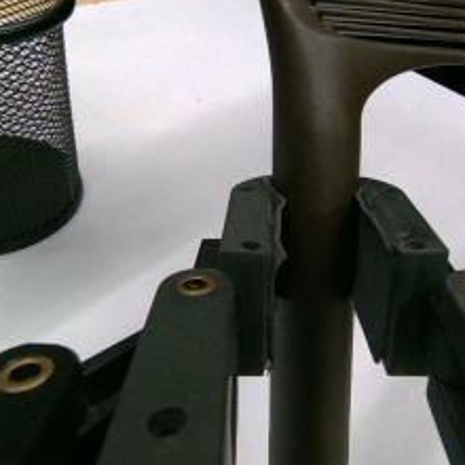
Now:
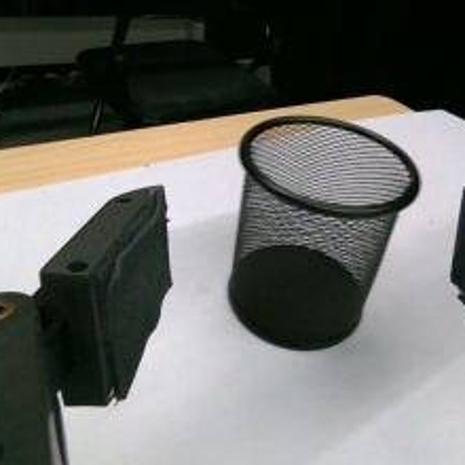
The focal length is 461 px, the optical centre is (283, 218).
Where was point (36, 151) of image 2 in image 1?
out of view
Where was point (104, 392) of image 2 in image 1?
on the gripper
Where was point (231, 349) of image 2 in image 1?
out of view
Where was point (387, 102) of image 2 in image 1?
out of view
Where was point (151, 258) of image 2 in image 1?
on the gripper
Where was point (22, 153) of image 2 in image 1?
out of view
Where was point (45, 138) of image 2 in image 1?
out of view
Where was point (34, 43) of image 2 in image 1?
out of view
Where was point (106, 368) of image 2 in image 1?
on the gripper
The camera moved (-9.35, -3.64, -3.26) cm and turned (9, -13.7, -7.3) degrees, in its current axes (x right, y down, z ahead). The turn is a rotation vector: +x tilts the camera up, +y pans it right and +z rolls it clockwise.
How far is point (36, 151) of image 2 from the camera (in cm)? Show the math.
Match in image 1: out of view, so can't triangulate
Depth ≈ 40.3 cm
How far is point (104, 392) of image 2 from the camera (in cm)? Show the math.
Match in image 1: it moves with the camera, so can't triangulate
Depth ≈ 7.7 cm
